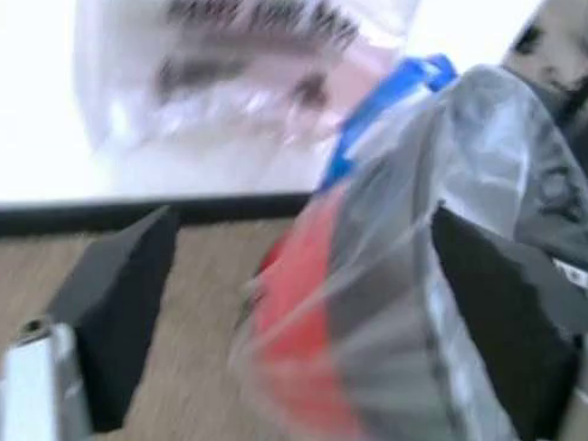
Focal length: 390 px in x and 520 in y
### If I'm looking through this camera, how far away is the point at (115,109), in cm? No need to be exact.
It's roughly 37 centimeters from the lens.

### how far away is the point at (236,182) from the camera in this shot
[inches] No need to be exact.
The point at (236,182) sits about 24 inches away.

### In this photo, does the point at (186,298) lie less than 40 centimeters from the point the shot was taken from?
No

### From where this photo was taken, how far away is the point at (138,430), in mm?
It's roughly 462 millimeters from the lens.

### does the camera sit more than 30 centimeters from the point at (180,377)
Yes

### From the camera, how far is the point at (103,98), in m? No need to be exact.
I'd estimate 0.36 meters.

